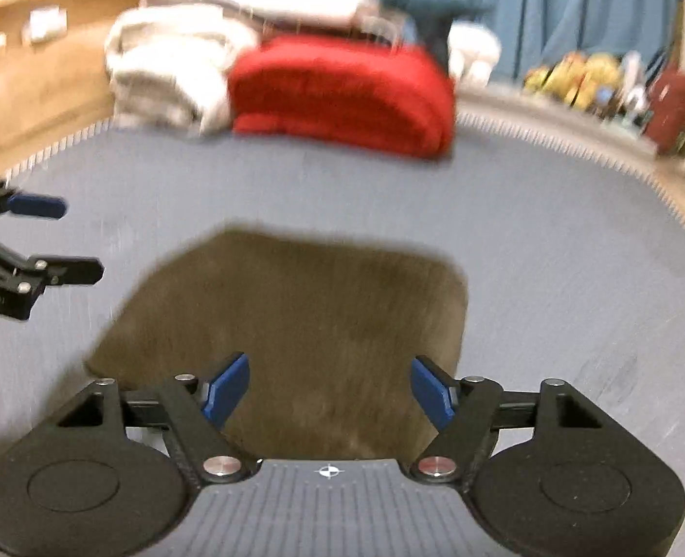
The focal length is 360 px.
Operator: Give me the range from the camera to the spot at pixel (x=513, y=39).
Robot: 1328 millimetres.
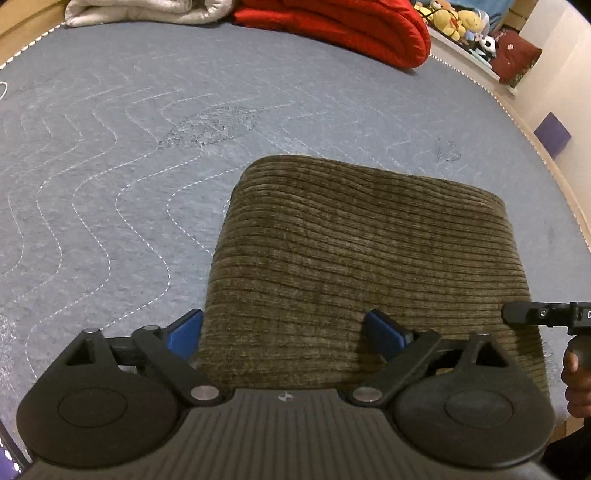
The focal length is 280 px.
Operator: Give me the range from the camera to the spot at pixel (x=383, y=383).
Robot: 66 millimetres.
